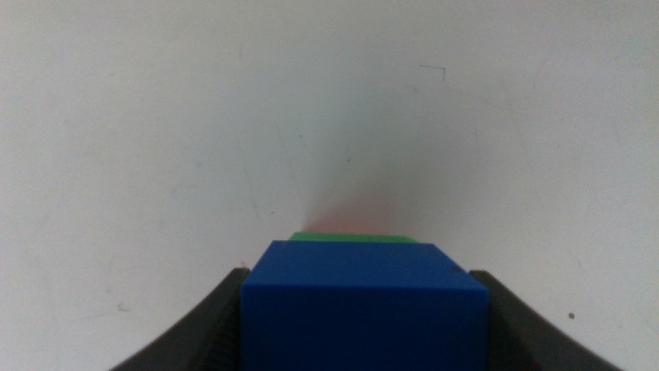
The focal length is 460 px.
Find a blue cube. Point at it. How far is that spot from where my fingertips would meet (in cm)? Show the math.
Where the fingertips would meet: pixel (351, 313), depth ~ 11.9 cm
Blue cube: pixel (355, 305), depth ~ 10.2 cm
Ahead = object depth - fingertip depth = 10.2 - 11.9 = -1.7 cm
Right of the fingertips ~ 0.0 cm
Down from the fingertips ~ -0.6 cm
Distance = sqrt(ahead**2 + right**2 + down**2) = sqrt((-1.7)**2 + 0.0**2 + (-0.6)**2) = 1.8 cm
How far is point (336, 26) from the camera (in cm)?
26.3
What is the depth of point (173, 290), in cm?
24.3
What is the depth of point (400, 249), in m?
0.155
